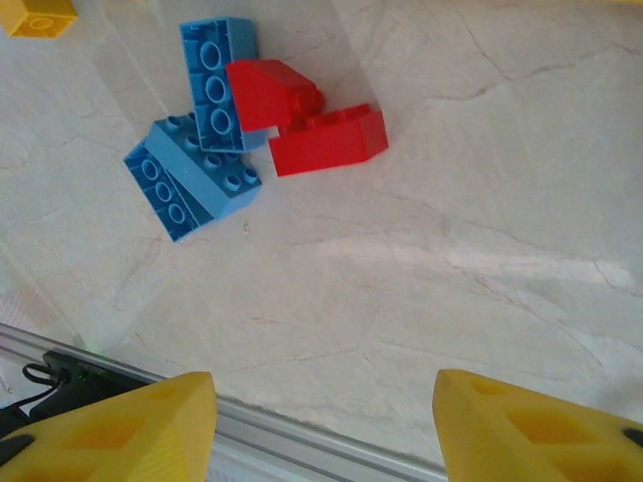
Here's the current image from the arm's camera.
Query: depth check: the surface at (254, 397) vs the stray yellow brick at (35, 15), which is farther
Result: The farther one is the surface at (254, 397).
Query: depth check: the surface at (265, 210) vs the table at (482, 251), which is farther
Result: The farther one is the surface at (265, 210).
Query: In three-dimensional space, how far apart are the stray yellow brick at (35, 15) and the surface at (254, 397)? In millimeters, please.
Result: Around 308 mm.
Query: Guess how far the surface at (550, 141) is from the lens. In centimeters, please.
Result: The depth is 16.3 cm.
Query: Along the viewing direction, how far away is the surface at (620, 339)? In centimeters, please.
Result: Approximately 18.0 cm.
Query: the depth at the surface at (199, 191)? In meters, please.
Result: The depth is 0.223 m.
